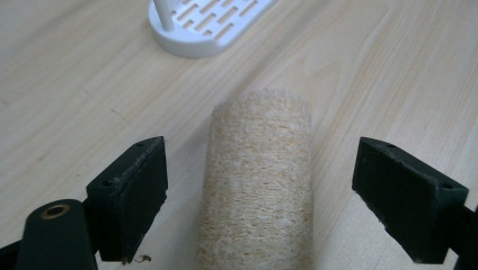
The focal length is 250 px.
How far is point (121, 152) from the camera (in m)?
0.14
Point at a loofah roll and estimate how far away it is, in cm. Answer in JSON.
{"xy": [256, 210], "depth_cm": 8.5}
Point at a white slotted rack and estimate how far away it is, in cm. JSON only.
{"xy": [197, 26], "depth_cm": 18.4}
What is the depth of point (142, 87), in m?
0.16
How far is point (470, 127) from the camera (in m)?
0.15
